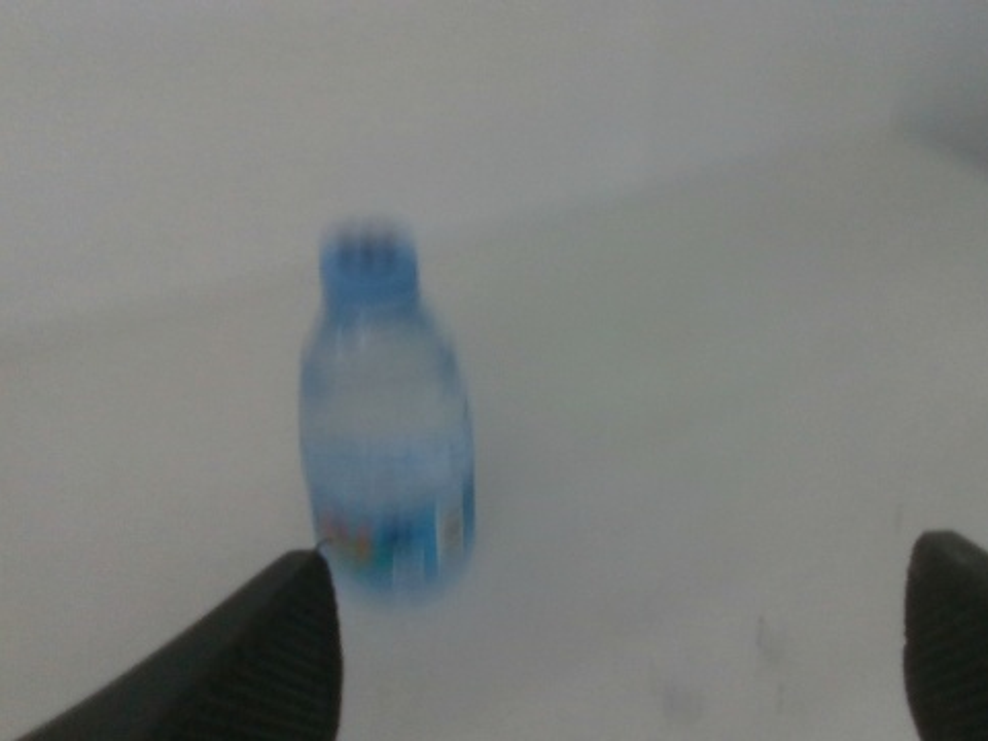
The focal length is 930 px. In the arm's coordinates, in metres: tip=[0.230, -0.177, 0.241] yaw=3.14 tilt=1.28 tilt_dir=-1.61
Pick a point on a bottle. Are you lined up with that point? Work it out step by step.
Bottle: pixel (406, 527)
Spot straight below the gripper: below the picture
Offset right in the picture: about -0.057 m
Offset up in the picture: about 0.169 m
Picture right, in the arm's axes = (cos(yaw), sin(yaw)) = (cos(3.14), sin(3.14)) = (-1.000, 0.002)
Picture up, in the arm's axes = (-sin(yaw), cos(yaw)) = (-0.002, -1.000)
Move = offset right * picture right + offset up * picture up = -0.057 * (-1.000, 0.002) + 0.169 * (-0.002, -1.000) = (0.057, -0.169) m
Goal = tip + move = (0.230, -0.177) + (0.057, -0.169) = (0.287, -0.346) m
Distance to move = sqrt(0.057^2 + (-0.169)^2) = 0.178 m
Lined up (within 0.02 m)? 0.178 >= 0.02, so no
